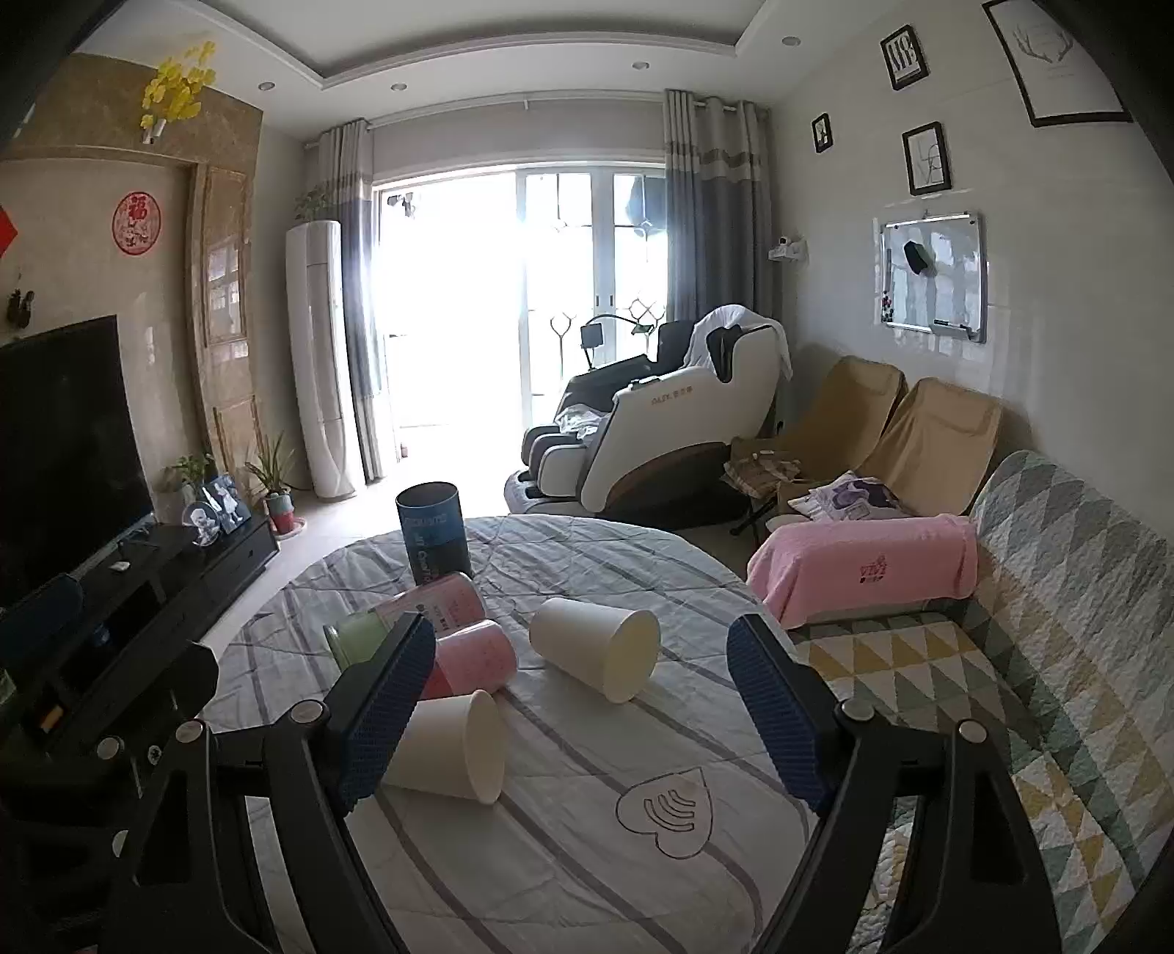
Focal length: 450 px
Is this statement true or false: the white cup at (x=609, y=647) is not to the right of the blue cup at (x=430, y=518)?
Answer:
false
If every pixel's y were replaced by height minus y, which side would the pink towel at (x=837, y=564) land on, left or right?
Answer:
right
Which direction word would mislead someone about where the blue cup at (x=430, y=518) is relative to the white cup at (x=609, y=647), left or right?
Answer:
right
